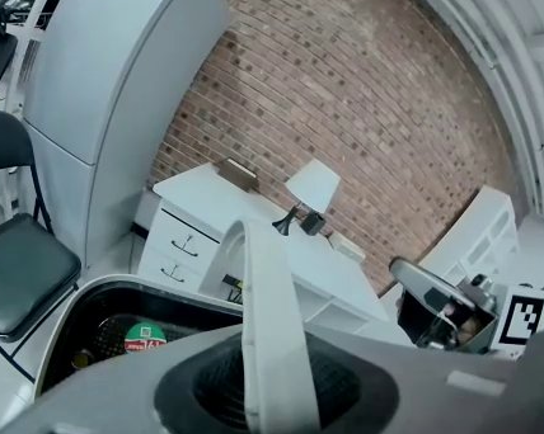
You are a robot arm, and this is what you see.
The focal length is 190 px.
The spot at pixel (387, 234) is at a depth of 1362 mm.
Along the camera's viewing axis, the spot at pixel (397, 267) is 192 mm out.
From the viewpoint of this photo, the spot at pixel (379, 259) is 1457 mm away.
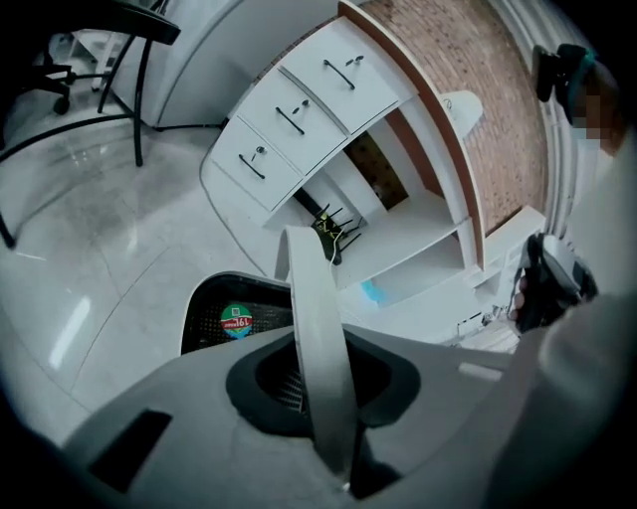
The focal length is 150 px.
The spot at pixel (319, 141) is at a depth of 387 mm.
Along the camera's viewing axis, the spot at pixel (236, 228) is 494 mm out.
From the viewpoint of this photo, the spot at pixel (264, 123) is 357 mm away.
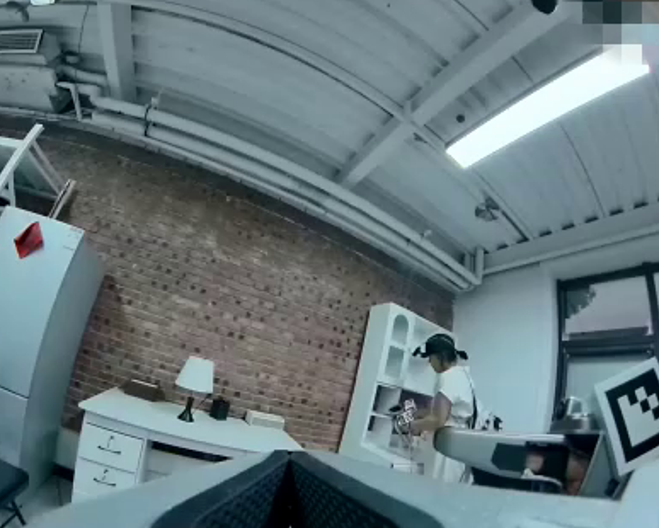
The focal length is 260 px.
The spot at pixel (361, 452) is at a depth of 1602 mm.
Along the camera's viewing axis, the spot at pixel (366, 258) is 2623 mm out.
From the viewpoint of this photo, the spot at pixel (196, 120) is 1916 mm away.
